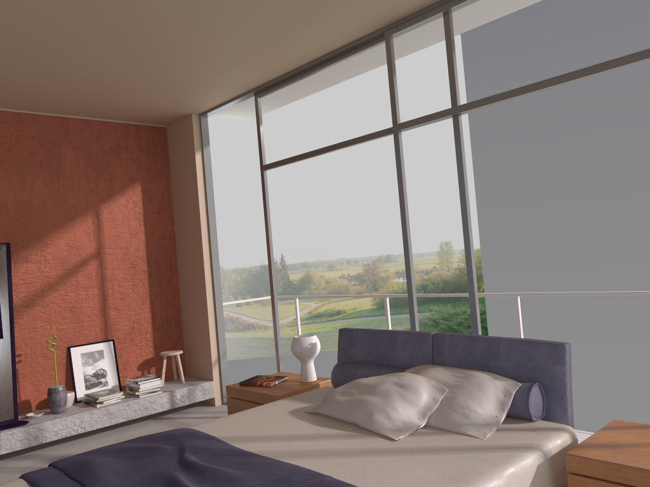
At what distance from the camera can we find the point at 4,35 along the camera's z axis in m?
3.78

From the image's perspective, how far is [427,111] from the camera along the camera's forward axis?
23513 millimetres

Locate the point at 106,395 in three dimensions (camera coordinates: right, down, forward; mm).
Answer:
(-2075, 1443, 5342)

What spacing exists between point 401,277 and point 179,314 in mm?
17499

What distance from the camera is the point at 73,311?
5.65 metres

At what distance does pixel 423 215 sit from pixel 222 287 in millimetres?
8787

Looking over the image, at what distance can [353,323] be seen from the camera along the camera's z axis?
23.1 meters

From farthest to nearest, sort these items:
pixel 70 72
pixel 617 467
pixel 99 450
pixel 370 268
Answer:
1. pixel 370 268
2. pixel 70 72
3. pixel 99 450
4. pixel 617 467

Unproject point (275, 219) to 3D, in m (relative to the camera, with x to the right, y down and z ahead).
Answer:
(-2.04, -1.00, 23.01)

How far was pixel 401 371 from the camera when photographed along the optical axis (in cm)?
348

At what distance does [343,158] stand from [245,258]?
18.9 ft

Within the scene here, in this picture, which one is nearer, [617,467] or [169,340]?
[617,467]

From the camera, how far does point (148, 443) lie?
2.94 meters

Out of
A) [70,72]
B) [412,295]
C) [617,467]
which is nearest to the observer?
[617,467]

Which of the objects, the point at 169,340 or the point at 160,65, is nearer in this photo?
the point at 160,65

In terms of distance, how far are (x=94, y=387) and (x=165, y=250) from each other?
1.63 m

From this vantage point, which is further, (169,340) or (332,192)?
(332,192)

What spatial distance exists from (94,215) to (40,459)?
7.87ft

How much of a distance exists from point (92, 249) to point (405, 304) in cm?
1848

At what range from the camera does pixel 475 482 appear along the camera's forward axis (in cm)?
218

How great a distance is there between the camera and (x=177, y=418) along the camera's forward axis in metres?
5.64

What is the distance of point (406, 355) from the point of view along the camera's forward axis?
3.63 m

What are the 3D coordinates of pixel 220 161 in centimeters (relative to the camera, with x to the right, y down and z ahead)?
(-426, -335, 2295)
